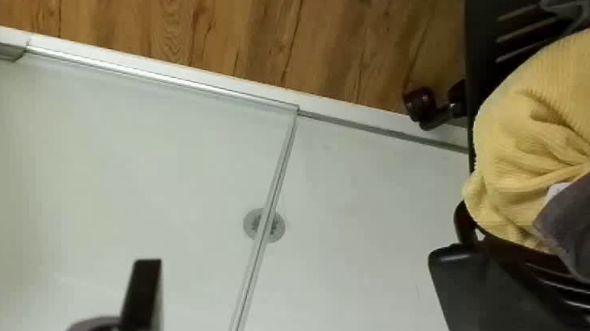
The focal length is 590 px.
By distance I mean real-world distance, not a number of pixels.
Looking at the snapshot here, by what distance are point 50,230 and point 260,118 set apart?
607mm

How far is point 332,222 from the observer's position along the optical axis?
41.40 inches

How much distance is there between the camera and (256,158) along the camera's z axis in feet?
3.906

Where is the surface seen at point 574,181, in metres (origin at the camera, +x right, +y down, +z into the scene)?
(0.324, 0.022, 0.745)

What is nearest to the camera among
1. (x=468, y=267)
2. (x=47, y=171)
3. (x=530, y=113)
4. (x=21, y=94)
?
(x=468, y=267)

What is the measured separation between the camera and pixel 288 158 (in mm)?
1219

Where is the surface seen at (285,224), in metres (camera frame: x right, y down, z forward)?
(-0.018, 0.102, 1.013)

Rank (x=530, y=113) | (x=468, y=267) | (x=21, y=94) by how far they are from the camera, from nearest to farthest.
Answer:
(x=468, y=267), (x=530, y=113), (x=21, y=94)

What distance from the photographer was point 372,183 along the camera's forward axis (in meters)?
1.193

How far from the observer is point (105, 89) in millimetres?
1309

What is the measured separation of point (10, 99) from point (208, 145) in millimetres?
428

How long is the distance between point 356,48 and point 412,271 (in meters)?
0.592

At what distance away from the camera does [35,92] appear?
1.232 meters

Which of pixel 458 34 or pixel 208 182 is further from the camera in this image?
pixel 458 34

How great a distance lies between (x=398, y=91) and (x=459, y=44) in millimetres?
158

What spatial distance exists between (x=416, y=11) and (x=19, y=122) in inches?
33.37

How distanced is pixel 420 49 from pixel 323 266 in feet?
2.046

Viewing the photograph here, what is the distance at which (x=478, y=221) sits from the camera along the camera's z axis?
0.891 meters

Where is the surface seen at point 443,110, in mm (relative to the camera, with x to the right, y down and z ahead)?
(304, -112, 1300)

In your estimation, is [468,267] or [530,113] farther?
[530,113]

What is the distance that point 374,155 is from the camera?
1.309m

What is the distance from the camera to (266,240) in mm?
959
